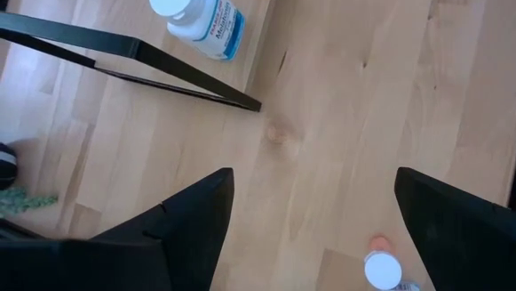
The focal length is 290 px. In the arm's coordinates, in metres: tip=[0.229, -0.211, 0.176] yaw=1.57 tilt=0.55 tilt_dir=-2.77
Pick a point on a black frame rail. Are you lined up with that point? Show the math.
Black frame rail: at (22, 28)
Spot straight below the gripper: (338, 182)
Gap right in the image ≈ -0.176 m
Gap up in the image ≈ 0.093 m
Image right, in the arm's axes = (cos(yaw), sin(yaw)) = (cos(1.57), sin(1.57)) = (0.001, 1.000)
Image up, in the arm's axes = (-sin(yaw), cos(yaw)) = (-1.000, 0.001)
Move = gap right × image right + gap up × image up = -0.176 × (0.001, 1.000) + 0.093 × (-1.000, 0.001) = (-0.093, -0.176) m
Target = tip + move = (0.229, -0.211) + (-0.093, -0.176) = (0.136, -0.387) m
Length of the move = √((-0.093)² + (-0.176)²) = 0.199 m
Lined up (within 0.02 m)? 0.199 ≥ 0.02, so no
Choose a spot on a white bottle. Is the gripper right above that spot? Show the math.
White bottle: at (188, 0)
Spot straight below the gripper: (338, 182)
Gap right in the image ≈ -0.095 m
Gap up in the image ≈ 0.130 m
Image right, in the arm's axes = (cos(yaw), sin(yaw)) = (cos(1.57), sin(1.57)) = (0.001, 1.000)
Image up, in the arm's axes = (-sin(yaw), cos(yaw)) = (-1.000, 0.001)
Move = gap right × image right + gap up × image up = -0.095 × (0.001, 1.000) + 0.130 × (-1.000, 0.001) = (-0.130, -0.095) m
Target = tip + move = (0.229, -0.211) + (-0.130, -0.095) = (0.099, -0.306) m
Length of the move = √((-0.130)² + (-0.095)²) = 0.161 m
Lined up (within 0.02 m)? 0.161 ≥ 0.02, so no
